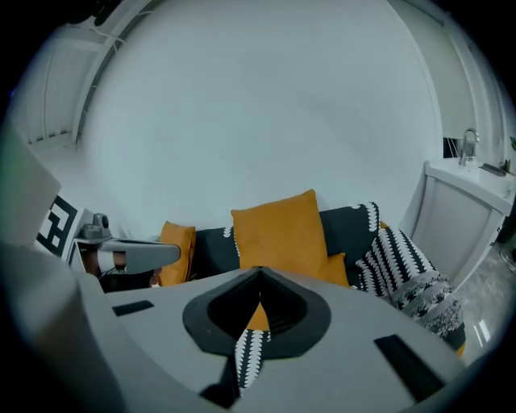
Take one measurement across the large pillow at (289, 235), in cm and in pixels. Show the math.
Physical size ~ 32.8 cm
Edge pixels: (237, 244), (323, 230)
Apparent size = sqrt((323 - 237)**2 + (244 - 230)**2) = 87 px
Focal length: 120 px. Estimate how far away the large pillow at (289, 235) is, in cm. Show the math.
Distance = focal length * physical size / apparent size = 120 * 32.8 / 87 = 45.2 cm
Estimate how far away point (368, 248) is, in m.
0.458
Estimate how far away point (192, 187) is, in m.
0.619
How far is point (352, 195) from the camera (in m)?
0.485
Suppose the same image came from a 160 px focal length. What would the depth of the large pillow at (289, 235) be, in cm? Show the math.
Distance = focal length * physical size / apparent size = 160 * 32.8 / 87 = 60.3 cm
